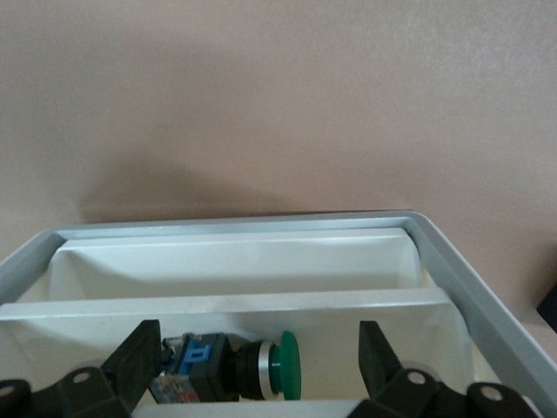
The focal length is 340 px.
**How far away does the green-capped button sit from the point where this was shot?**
0.172 m

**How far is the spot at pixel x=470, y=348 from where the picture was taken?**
0.165 m

